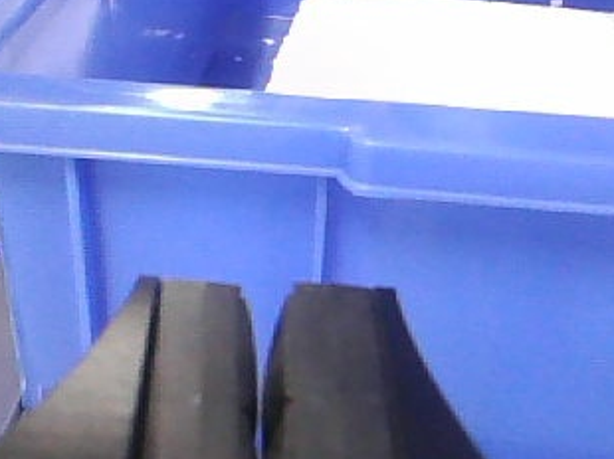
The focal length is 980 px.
How far is the white foam block at (x=535, y=58) from where the picture was taken? Report lengths in cm. Roughly is fine. Leave out the unit. Answer: 49
the depth at point (x=117, y=22)? Report lengths in cm. Roughly is fine. Leave out the unit. Answer: 39
From where this photo was taken, how far away is point (x=331, y=200)? Report lengths in cm. Roughly is fine. Leave out the unit. Answer: 26
